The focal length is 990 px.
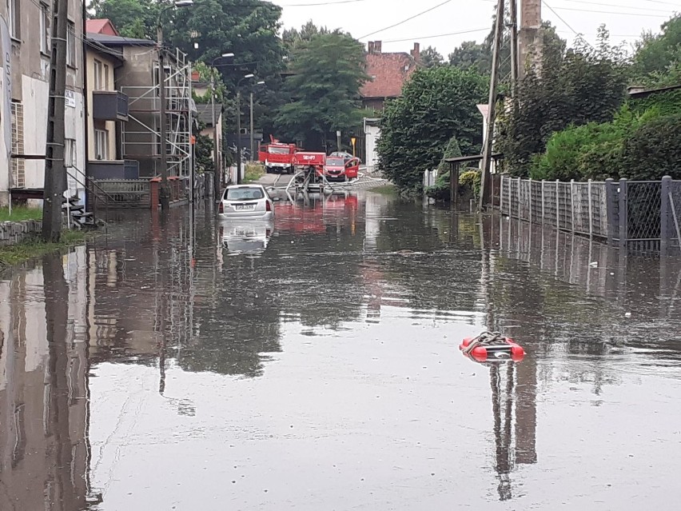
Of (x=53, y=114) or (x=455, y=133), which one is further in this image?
(x=455, y=133)

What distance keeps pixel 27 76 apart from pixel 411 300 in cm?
1803

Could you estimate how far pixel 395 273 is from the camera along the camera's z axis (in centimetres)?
1628

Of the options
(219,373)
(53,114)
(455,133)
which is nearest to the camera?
(219,373)

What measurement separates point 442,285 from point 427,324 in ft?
11.7

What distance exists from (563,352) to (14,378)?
16.5 ft

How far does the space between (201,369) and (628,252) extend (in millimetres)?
13424

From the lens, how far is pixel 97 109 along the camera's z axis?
144ft

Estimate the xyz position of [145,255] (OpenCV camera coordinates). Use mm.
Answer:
(-3935, 0, 19938)

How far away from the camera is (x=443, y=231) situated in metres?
27.4

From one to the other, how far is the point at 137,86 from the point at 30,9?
23.6 metres

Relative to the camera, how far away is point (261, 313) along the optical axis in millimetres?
12031

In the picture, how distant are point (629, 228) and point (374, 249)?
5639 millimetres

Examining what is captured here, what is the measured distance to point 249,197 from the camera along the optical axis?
101ft

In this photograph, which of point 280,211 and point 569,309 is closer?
point 569,309

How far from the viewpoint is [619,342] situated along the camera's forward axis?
10.1 meters

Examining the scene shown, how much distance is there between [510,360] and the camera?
29.8ft

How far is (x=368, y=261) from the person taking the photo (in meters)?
18.5

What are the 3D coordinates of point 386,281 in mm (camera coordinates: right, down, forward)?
(711, 396, 15312)

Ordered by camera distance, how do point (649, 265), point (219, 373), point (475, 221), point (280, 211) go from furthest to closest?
point (280, 211), point (475, 221), point (649, 265), point (219, 373)

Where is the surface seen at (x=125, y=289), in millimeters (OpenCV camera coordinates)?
(-3126, 489, 14422)

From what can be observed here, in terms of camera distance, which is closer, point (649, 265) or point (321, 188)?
point (649, 265)

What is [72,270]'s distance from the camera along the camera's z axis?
16.9 meters
